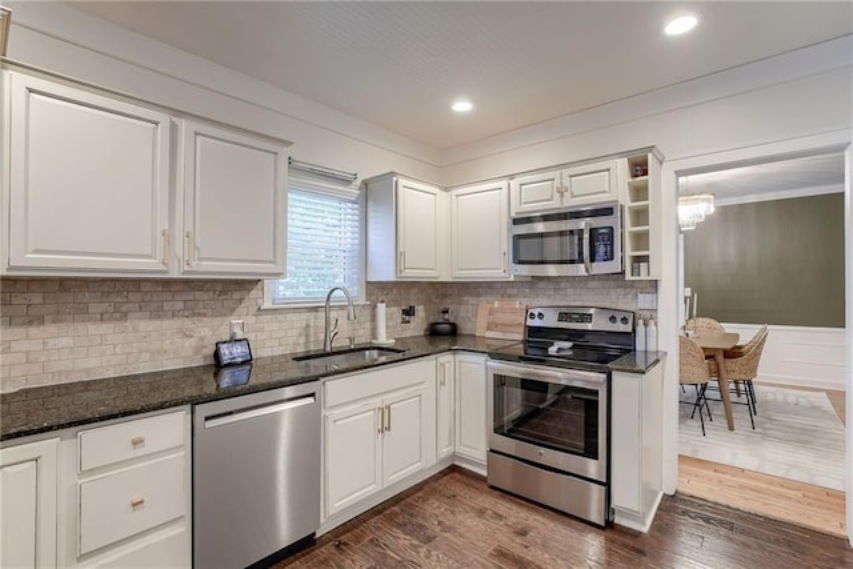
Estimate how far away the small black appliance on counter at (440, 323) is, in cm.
377.3
